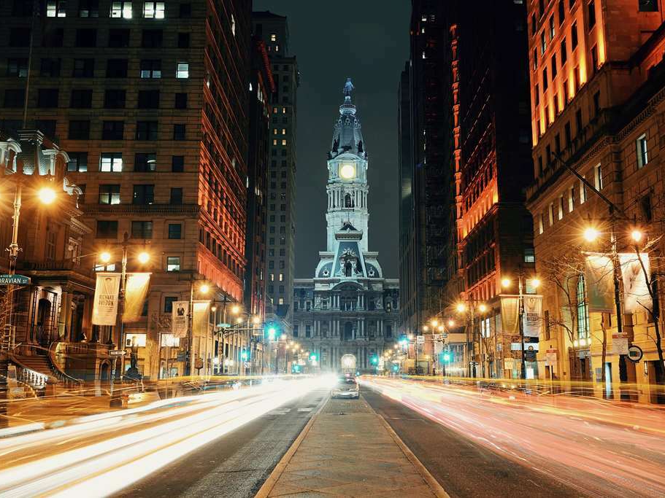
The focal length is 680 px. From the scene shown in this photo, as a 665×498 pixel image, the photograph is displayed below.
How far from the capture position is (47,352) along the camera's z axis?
161ft

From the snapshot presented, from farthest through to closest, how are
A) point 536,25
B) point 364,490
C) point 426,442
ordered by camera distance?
point 536,25 → point 426,442 → point 364,490

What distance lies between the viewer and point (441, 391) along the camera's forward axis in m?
56.7

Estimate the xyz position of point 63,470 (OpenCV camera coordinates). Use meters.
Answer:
(-4.79, 3.95, 12.24)

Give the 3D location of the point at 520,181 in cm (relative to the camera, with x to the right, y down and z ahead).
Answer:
(2046, -732, 7417)

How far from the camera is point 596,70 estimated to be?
4792cm

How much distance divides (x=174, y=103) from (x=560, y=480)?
226 ft

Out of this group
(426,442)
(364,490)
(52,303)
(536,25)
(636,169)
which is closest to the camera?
(364,490)

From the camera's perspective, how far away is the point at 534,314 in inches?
1773

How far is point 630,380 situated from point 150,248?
47105 mm

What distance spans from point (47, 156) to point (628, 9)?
45.9m

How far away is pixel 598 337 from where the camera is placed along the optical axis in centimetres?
4751

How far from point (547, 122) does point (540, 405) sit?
3365 cm

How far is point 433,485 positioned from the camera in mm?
11380

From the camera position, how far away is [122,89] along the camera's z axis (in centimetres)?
7483

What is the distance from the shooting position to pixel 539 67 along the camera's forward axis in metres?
62.1

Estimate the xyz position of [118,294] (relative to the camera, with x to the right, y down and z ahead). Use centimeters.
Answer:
(-905, 195, 2908)

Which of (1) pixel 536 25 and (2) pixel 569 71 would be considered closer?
(2) pixel 569 71

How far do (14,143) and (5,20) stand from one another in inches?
1139

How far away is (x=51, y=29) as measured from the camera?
7420 centimetres

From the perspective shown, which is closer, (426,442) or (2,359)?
(426,442)

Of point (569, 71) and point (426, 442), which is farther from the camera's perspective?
point (569, 71)

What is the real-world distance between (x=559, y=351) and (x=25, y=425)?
47.5 metres
